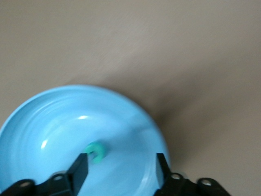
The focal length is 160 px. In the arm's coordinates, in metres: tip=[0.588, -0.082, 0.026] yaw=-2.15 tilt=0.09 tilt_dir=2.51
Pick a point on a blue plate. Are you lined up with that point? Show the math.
Blue plate: at (36, 122)
Going straight down, the gripper lands at: (123, 146)
Error right in the picture ≈ -0.100 m
Error up in the picture ≈ 0.034 m
Picture right, in the arm's axes = (cos(yaw), sin(yaw)) = (cos(-2.15), sin(-2.15)) = (-0.547, -0.837)
Picture up, in the arm's axes = (-sin(yaw), cos(yaw)) = (0.837, -0.547)
Move = error right × picture right + error up × picture up = -0.100 × (-0.547, -0.837) + 0.034 × (0.837, -0.547) = (0.083, 0.065) m
Target = tip + move = (0.588, -0.082) + (0.083, 0.065) = (0.671, -0.017) m
Length of the move = √(0.083² + 0.065²) = 0.105 m
Lined up (within 0.02 m)? 0.105 ≥ 0.02, so no
